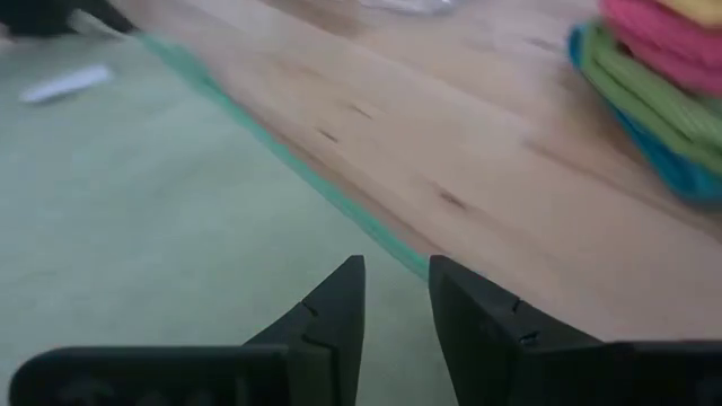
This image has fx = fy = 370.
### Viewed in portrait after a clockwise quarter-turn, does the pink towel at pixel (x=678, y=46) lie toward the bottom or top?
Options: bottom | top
bottom

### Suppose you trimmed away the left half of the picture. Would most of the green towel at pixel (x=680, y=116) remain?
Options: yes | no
yes

